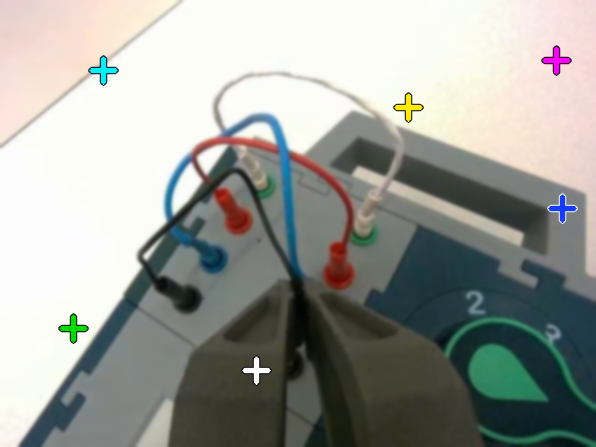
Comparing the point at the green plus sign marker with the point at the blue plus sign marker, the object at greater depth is the point at the green plus sign marker.
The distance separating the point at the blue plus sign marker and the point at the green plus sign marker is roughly 31 cm.
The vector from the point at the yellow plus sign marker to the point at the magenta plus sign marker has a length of 12 cm.
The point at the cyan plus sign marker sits 38 cm from the camera.
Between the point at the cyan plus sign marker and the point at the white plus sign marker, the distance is 40 cm.
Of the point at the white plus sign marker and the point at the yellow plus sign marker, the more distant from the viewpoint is the point at the yellow plus sign marker.
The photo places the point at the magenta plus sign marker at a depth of 33 cm.
